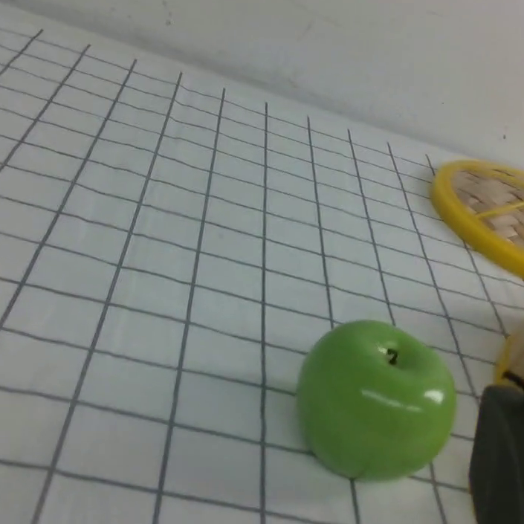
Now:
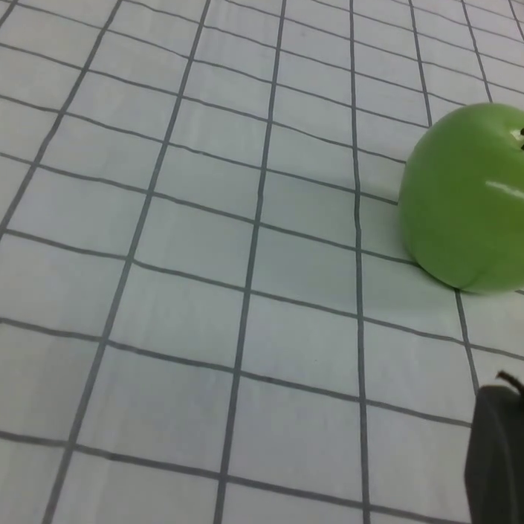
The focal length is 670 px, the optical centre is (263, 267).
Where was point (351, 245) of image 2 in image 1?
[257, 439]
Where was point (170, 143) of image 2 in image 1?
[96, 350]
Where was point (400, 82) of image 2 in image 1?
[305, 277]
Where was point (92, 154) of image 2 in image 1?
[24, 366]
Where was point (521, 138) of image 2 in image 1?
[389, 355]
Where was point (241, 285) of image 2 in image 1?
[155, 487]
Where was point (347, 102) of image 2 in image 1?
[257, 299]
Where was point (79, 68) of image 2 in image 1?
[17, 284]
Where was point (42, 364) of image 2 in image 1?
out of view
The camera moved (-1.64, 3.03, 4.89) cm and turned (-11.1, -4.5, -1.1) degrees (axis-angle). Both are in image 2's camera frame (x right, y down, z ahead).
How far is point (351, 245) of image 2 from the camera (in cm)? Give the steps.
In image 1: (257, 439)
Lens distortion: small
Without the rotation = (257, 439) rotated by (11.1, 4.5, 1.1) degrees = (307, 306)
Shift in y = 306 - 245 = 61 px
Pixels from centre = 306 - 267 = 39 px
Depth = (focal length * move down - pixels from centre * move ahead) / shift = (670 * 3.03 - 39 * 4.89) / 61 = (2030.1 - 190.71) / 61 = 1839.39 / 61 = 30.2 cm
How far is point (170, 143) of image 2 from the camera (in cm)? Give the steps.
In image 1: (96, 350)
Lens distortion: small
Without the rotation = (96, 350) rotated by (11.1, 4.5, 1.1) degrees = (151, 217)
Shift in y = 217 - 143 = 74 px
Pixels from centre = 217 - 267 = -50 px
Depth = (focal length * move down - pixels from centre * move ahead) / shift = (670 * 3.03 - (-50) * 4.89) / 74 = (2030.1 - (-244.5)) / 74 = 2274.6 / 74 = 30.7 cm
